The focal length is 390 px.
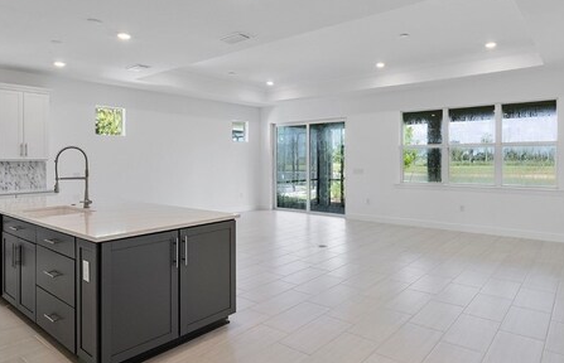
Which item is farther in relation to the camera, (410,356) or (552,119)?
(552,119)

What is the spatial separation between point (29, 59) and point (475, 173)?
7078mm

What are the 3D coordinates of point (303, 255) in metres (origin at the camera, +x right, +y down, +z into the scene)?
(0.30, 0.99, 5.38)

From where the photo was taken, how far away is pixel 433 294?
3.79 meters

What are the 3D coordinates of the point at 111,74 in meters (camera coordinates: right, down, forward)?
(-2.69, -1.70, 6.31)

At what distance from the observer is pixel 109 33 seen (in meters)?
4.26

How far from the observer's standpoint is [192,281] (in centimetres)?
288

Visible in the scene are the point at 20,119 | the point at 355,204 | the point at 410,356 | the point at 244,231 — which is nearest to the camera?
the point at 410,356

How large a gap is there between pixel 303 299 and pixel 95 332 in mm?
1867

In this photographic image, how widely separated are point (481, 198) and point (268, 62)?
4291 mm

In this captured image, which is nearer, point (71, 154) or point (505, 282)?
point (505, 282)

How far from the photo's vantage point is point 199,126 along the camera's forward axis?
28.1 feet

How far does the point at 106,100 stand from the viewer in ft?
23.1

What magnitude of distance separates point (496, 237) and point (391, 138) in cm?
261

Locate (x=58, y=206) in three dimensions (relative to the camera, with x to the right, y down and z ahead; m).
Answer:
(-2.05, 0.22, 3.75)

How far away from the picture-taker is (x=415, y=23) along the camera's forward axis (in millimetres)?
4432

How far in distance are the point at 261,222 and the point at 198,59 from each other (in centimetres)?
374

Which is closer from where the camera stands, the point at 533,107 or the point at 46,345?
the point at 46,345

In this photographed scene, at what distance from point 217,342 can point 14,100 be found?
4854 mm

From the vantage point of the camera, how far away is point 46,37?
442 centimetres

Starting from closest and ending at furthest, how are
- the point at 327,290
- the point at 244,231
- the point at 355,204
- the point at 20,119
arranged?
the point at 327,290
the point at 20,119
the point at 244,231
the point at 355,204

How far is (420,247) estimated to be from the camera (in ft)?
18.7

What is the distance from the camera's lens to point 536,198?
6.03 meters
